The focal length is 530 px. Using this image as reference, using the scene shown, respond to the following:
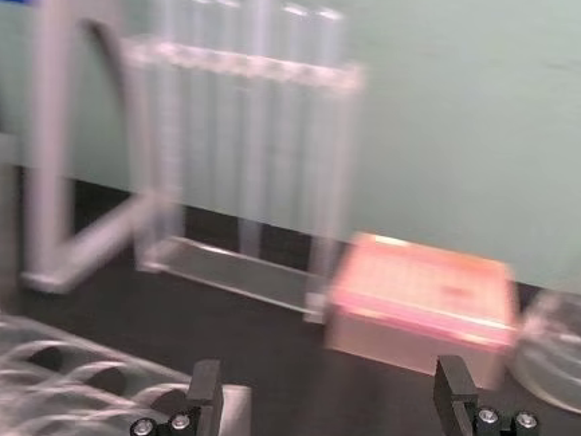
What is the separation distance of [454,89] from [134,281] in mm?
482

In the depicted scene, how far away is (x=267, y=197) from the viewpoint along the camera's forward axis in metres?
0.867

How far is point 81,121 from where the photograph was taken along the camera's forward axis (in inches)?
36.88

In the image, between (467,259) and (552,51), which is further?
(552,51)

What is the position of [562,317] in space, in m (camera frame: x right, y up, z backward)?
(0.168, -0.061, -0.326)

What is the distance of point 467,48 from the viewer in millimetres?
662

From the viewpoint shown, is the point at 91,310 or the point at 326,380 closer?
the point at 326,380

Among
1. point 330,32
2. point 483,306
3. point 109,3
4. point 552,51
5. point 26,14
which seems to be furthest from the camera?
point 26,14

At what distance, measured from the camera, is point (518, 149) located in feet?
2.296

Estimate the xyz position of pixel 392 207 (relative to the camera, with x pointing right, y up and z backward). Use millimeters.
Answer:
(155, 17, -805)

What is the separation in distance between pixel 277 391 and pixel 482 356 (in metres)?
0.133

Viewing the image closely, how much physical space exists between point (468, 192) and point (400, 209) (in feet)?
0.341

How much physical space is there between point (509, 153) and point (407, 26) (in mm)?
219

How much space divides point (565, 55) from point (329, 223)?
442 millimetres

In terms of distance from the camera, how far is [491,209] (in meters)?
0.754

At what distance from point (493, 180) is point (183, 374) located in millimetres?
547

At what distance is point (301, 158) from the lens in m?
0.823

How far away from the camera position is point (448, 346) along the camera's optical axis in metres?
0.344

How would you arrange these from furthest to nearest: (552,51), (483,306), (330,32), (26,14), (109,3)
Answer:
(26,14)
(552,51)
(109,3)
(483,306)
(330,32)

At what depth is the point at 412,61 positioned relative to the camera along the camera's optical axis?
2.270 ft

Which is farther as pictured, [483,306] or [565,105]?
[565,105]

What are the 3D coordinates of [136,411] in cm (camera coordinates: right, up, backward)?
(-9.1, -11.3, -31.1)

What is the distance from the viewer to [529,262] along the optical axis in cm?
77.1
